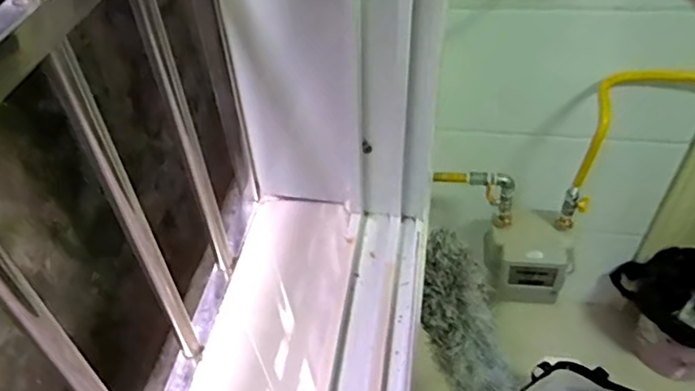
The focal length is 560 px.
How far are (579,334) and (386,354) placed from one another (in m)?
1.188

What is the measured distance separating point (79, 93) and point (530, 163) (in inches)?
43.43

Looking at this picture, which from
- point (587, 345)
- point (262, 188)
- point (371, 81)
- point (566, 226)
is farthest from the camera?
point (587, 345)

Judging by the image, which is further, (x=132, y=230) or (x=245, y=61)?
(x=245, y=61)

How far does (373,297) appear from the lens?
561 mm

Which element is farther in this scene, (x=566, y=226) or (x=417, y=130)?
(x=566, y=226)

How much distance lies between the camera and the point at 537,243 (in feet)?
4.122

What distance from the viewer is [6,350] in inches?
38.60

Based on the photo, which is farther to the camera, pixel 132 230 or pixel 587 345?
pixel 587 345

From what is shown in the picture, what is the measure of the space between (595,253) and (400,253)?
1.027 metres

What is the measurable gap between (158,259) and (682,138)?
114.1 centimetres

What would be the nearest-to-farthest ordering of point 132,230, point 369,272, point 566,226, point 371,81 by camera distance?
point 132,230, point 371,81, point 369,272, point 566,226

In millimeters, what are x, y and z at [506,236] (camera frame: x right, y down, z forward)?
(348, 91, 1261)

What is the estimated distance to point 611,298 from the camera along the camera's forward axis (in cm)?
150.7

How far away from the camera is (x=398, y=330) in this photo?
1.778 feet

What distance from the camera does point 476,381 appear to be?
1.030 m

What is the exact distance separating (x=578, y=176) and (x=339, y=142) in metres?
0.763

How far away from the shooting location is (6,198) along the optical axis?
3.252 feet

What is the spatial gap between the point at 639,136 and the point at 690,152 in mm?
110

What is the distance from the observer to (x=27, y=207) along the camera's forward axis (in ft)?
3.358

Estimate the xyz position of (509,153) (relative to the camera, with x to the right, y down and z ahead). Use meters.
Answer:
(0.355, -0.094, 1.272)

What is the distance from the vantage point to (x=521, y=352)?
161.3 cm

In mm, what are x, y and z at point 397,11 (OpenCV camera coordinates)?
(41, -155, 478)
